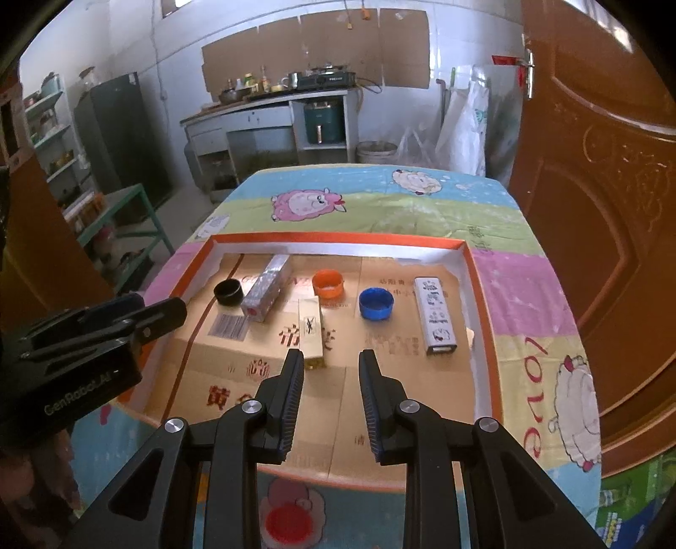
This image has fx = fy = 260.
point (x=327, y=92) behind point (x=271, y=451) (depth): 1068 mm
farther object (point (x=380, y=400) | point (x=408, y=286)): Point (x=408, y=286)
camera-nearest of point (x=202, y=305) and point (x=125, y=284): Point (x=202, y=305)
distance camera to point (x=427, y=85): 1335 mm
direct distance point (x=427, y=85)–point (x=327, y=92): 813 mm
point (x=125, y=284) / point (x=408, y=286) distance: 1620 mm
